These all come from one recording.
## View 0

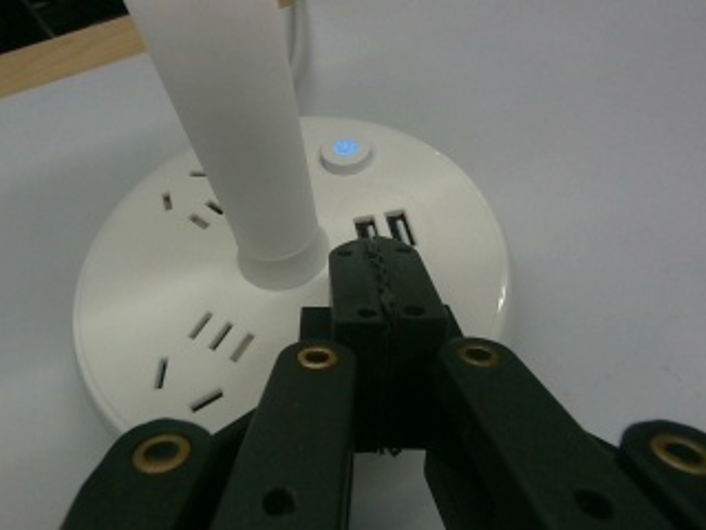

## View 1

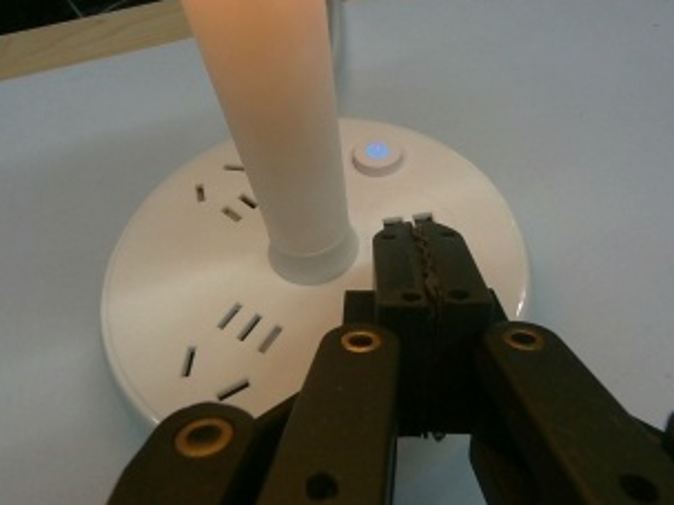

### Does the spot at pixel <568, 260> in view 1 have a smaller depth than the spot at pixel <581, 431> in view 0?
no

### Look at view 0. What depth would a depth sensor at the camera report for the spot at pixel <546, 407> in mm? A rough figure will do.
about 64 mm

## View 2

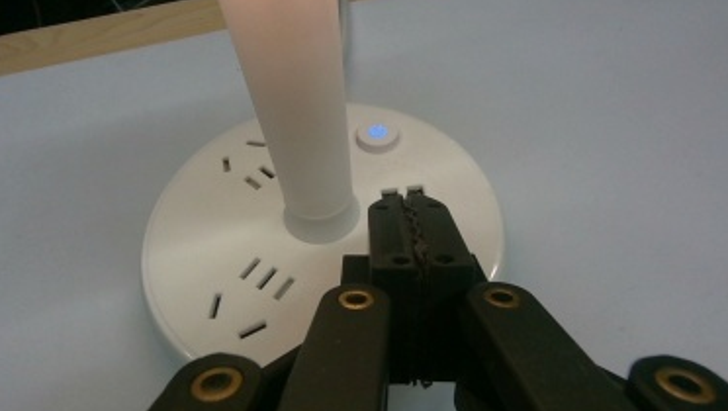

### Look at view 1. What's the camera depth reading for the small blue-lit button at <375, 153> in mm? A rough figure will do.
about 150 mm

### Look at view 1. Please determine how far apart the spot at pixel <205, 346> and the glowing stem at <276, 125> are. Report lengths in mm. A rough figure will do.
about 57 mm

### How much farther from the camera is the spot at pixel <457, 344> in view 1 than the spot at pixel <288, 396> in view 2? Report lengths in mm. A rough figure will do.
26 mm

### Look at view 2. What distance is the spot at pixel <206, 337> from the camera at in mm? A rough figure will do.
about 113 mm

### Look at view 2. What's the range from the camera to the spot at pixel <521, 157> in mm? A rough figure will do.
about 191 mm

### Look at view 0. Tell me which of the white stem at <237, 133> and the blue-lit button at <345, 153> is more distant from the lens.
the blue-lit button

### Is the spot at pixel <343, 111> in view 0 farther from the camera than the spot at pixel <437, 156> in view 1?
yes

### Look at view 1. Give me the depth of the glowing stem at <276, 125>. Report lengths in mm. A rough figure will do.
about 91 mm

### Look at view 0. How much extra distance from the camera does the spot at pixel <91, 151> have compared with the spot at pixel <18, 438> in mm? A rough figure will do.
about 71 mm

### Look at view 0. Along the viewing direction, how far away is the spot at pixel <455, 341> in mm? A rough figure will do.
about 78 mm

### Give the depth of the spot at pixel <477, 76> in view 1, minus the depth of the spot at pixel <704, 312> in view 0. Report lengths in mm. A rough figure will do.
79 mm

